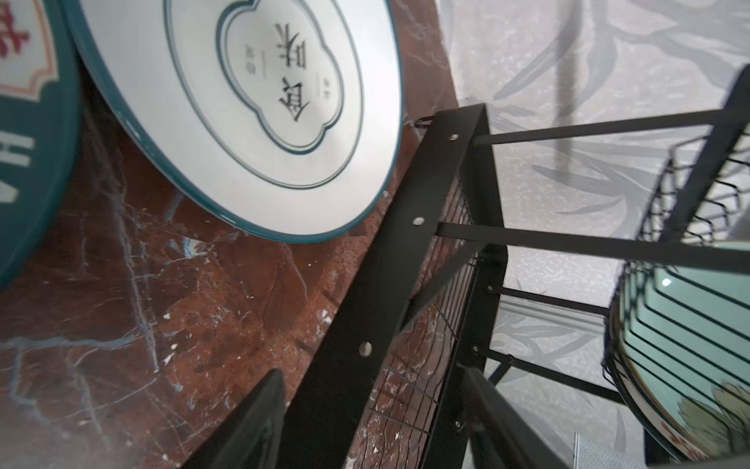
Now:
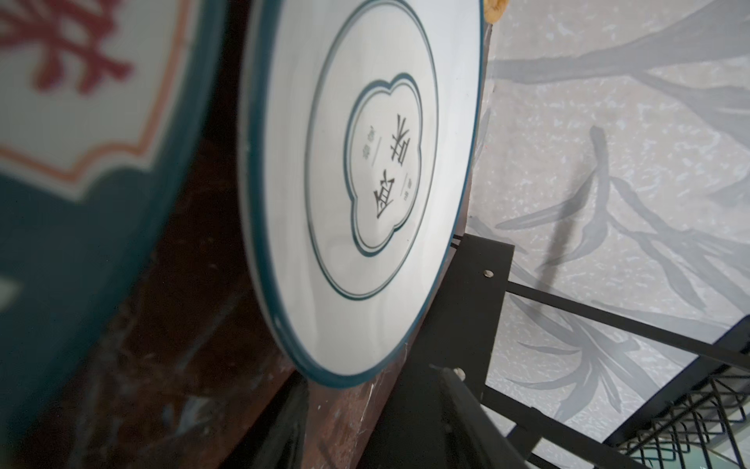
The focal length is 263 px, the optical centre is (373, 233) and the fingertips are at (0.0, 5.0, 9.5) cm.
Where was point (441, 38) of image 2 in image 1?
out of view
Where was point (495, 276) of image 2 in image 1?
[461, 137]
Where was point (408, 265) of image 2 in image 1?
[361, 154]
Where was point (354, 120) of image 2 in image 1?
[222, 45]
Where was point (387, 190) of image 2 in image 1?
[296, 94]
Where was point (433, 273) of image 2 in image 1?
[390, 153]
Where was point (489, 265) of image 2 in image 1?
[456, 129]
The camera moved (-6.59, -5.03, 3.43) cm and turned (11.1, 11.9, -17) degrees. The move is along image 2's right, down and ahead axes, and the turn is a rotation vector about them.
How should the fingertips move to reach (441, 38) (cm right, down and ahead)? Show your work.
In image 1: out of view, so can't triangulate
Depth ≈ 13.9 cm
Right of the camera ≈ 3.6 cm
Down from the camera ≈ -9.6 cm
Offset = (right, down, depth) - fingertips = (3.6, -9.6, 13.9) - (0.0, 5.0, 9.5) = (3.6, -14.6, 4.4) cm
Between the fingers? no
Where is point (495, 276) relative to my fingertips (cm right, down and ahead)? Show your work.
In image 1: (461, 137)
Lens distortion: small
Corrected for the turn = (461, 137) rotated by (-11.1, -11.9, 17) degrees = (416, 214)
Shift in x = 416 - 495 = -79 px
Pixels from centre = 416 - 373 = 43 px
Depth = (focal length × move right - pixels from centre × move ahead) / shift = (263 × (-6.59) - 43 × 3.43) / (-79) = (-1733.17 - 147.49) / (-79) = -1880.66 / (-79) = 23.8 cm
Right of the camera ≈ 11.1 cm
Down from the camera ≈ 3.7 cm
Offset = (right, down, depth) - fingertips = (11.1, 3.7, 23.8) - (0.0, 5.0, 9.5) = (11.1, -1.3, 14.3) cm
Between the fingers? no
